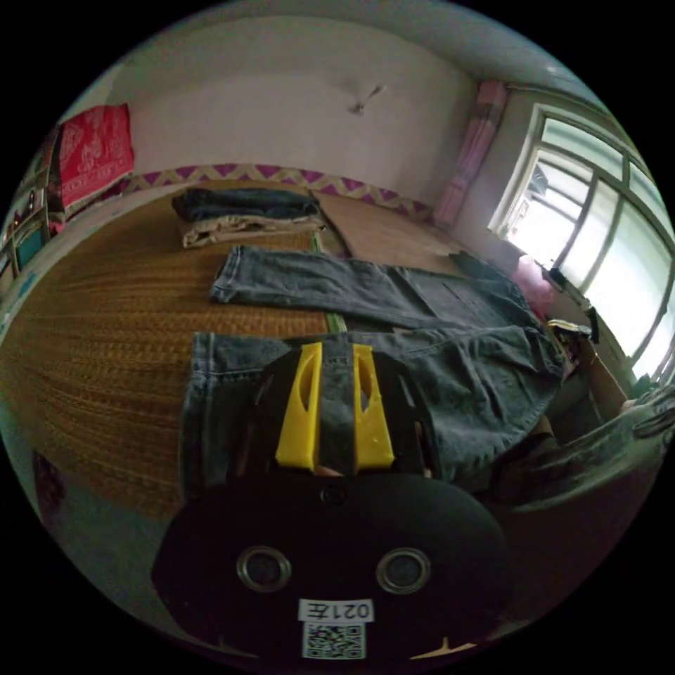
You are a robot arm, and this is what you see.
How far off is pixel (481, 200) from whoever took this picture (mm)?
1317 mm
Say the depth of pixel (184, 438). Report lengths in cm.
12 cm
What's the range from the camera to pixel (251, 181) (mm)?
1241 mm
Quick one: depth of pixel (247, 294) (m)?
0.26 m
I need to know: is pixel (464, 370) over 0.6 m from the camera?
no
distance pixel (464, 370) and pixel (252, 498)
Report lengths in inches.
12 in
